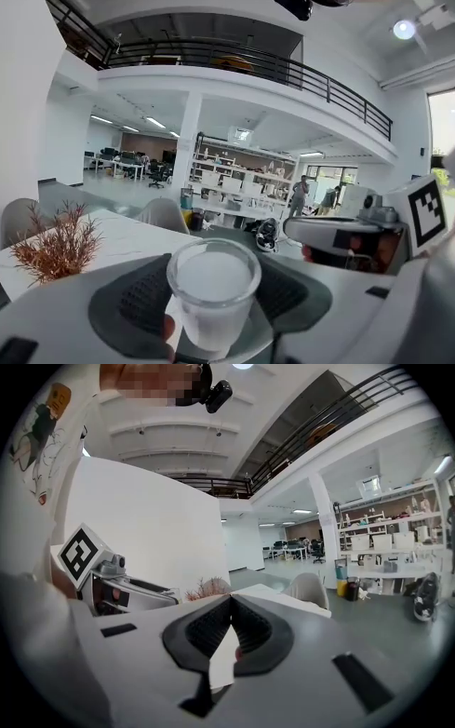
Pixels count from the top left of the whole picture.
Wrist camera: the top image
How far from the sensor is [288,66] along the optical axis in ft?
8.020

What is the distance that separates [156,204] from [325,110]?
10.449ft

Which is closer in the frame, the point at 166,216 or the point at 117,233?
the point at 117,233

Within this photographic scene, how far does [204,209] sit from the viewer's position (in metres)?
2.368

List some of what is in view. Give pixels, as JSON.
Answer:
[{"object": "upright frosted cup", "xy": [213, 292]}]

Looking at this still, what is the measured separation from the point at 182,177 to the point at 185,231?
60.06 inches

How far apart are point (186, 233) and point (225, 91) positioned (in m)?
2.353

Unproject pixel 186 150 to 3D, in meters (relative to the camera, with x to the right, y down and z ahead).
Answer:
(-0.691, -0.545, 2.294)

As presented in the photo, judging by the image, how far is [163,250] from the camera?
55.3 centimetres

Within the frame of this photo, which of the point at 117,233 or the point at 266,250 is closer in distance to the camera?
the point at 117,233

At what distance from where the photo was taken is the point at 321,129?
8.602 ft

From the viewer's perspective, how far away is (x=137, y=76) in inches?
80.73

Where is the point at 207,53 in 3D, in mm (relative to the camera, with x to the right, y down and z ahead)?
(-342, -2779, 2399)

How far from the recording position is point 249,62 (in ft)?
8.145

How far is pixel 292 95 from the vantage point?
222.4 cm

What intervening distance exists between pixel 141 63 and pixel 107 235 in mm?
3785

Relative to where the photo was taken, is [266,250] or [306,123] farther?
[306,123]

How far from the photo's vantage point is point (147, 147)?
5379 mm
